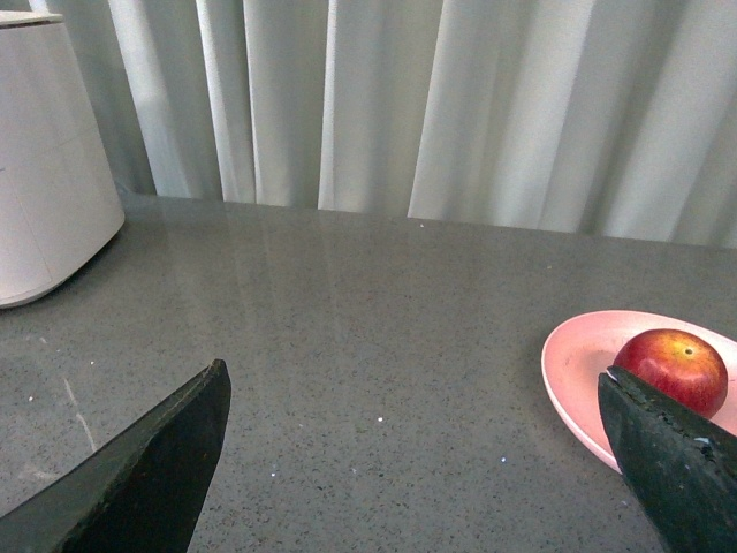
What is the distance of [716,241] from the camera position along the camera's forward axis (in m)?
0.696

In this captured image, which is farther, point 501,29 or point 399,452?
point 501,29

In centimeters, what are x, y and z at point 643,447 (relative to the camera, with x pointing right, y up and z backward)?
(5.1, -3.0, -8.5)

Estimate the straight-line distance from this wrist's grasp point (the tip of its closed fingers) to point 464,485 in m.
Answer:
0.279

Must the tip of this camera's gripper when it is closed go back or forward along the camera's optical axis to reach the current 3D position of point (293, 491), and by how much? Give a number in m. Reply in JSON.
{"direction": "forward", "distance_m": 0.234}

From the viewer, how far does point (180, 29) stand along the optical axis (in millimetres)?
670

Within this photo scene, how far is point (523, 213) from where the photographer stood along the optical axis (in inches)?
27.71

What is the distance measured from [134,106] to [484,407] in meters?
0.726

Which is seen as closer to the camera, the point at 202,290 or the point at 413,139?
the point at 202,290

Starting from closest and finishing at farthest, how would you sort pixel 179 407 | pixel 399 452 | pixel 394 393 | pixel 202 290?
pixel 179 407, pixel 399 452, pixel 394 393, pixel 202 290

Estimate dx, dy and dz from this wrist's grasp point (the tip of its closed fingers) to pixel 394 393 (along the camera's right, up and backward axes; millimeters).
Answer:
(15, -79, -319)

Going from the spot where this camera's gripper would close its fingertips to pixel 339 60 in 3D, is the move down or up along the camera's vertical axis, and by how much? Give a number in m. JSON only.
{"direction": "up", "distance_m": 0.318}

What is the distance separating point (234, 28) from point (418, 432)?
584mm

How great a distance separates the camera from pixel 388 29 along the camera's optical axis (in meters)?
0.604

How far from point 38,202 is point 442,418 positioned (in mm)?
490

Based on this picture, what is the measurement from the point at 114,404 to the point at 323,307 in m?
0.233

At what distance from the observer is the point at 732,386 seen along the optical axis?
41.9cm

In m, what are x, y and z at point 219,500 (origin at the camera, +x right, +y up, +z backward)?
(-0.107, -0.157, -0.329)

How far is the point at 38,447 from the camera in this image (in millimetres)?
370

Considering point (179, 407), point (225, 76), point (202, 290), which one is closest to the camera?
point (179, 407)

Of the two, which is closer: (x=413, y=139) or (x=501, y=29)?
(x=501, y=29)

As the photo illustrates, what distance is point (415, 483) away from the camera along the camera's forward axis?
1.124 ft

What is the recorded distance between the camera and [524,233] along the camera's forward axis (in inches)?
28.26

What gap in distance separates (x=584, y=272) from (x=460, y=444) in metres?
0.349

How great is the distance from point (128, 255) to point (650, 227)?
0.767m

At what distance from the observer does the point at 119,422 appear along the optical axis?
391 millimetres

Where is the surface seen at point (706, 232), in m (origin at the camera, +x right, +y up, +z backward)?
(0.513, 0.078, -0.689)
